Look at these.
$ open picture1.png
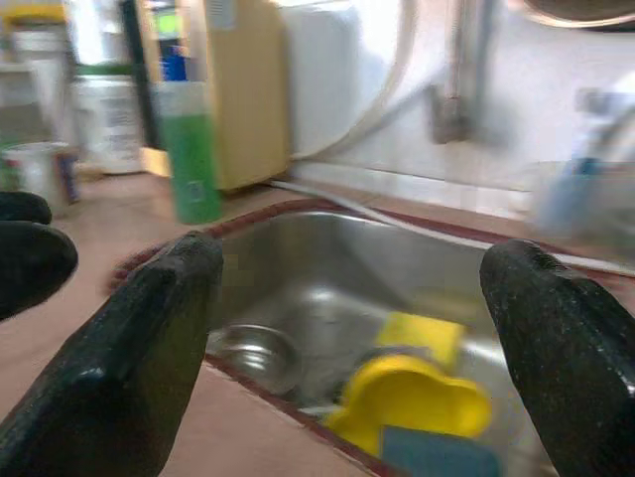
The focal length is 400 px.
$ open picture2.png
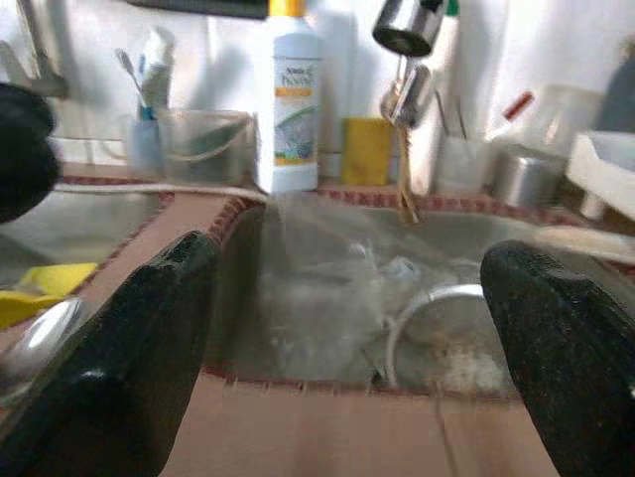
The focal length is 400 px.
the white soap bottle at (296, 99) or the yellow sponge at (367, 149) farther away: the yellow sponge
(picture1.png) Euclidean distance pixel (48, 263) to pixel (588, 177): 45.6 cm
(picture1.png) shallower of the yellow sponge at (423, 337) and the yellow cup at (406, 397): the yellow cup
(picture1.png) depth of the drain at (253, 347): 50.7 cm
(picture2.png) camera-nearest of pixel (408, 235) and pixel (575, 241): pixel (575, 241)
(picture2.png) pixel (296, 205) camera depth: 49.6 cm
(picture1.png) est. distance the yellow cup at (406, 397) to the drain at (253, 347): 22.4 cm
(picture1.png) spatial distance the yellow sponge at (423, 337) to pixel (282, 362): 17.7 cm
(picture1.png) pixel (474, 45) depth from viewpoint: 47.9 cm
